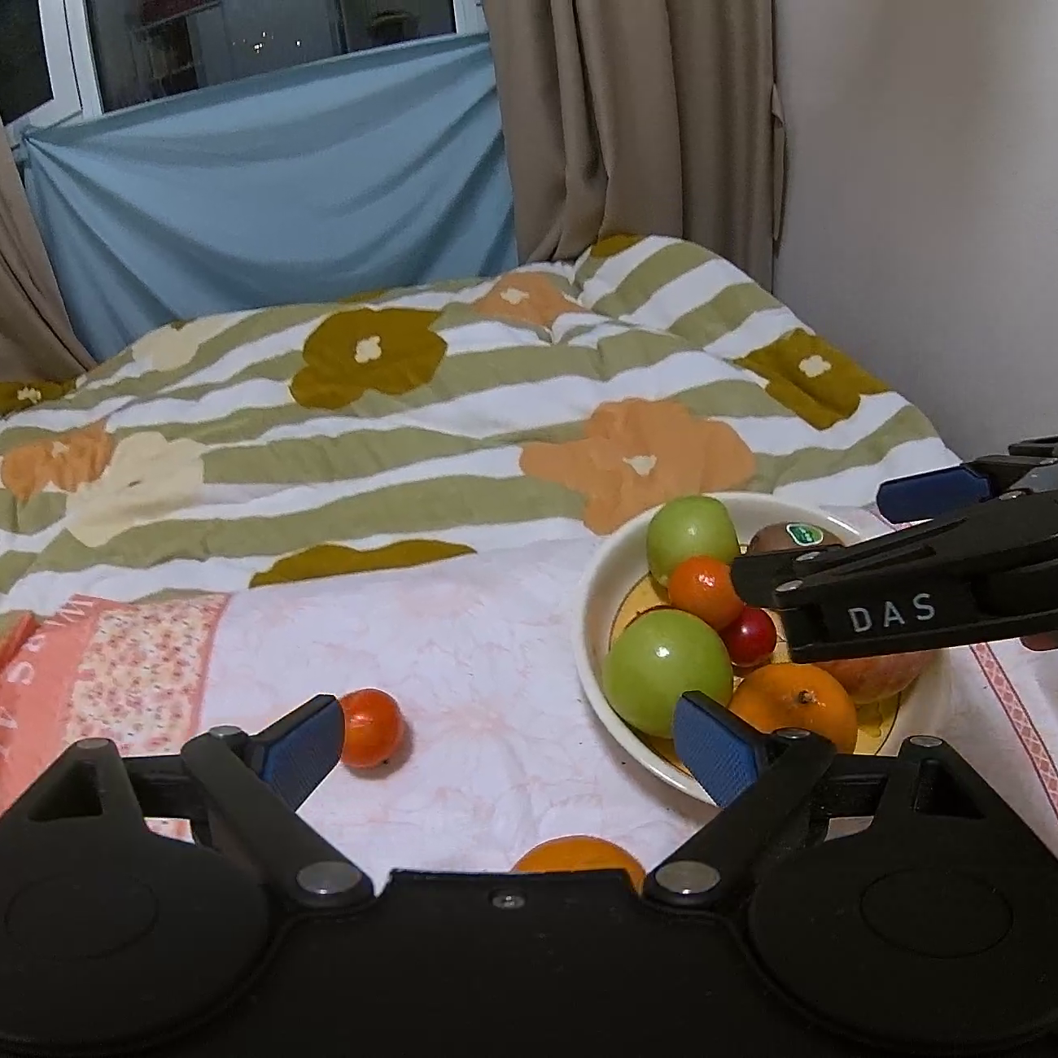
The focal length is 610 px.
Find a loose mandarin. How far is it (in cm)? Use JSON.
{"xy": [373, 727], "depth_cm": 26.3}
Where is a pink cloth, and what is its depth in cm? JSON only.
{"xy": [455, 652], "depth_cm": 32.2}
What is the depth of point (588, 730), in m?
0.283
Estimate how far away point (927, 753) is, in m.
0.084
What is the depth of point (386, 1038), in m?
0.039
